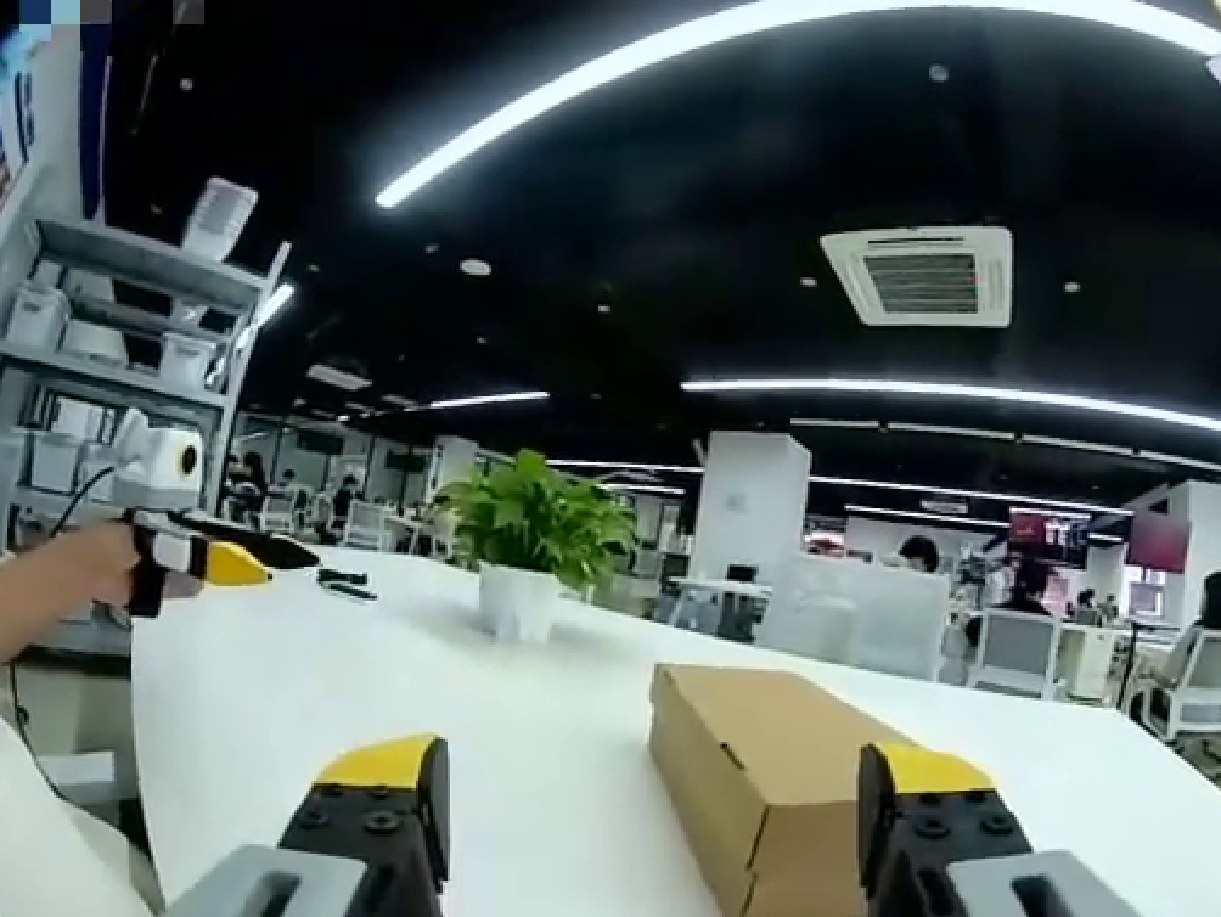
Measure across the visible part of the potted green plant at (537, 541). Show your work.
Actual size ≈ 27.5 cm
Opposite edges: (479, 570), (619, 502)
Size in the image = √((619 - 479)² + (570 - 502)²) = 156 px
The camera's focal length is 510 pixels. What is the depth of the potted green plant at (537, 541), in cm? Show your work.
Distance = focal length · actual size / size in the image = 510 · 27.5 / 156 = 89.9 cm
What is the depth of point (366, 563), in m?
1.381
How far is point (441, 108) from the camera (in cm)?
171.5
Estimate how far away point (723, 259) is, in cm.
270.5
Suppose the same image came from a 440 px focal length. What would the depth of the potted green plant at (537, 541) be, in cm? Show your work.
Distance = focal length · actual size / size in the image = 440 · 27.5 / 156 = 77.6 cm
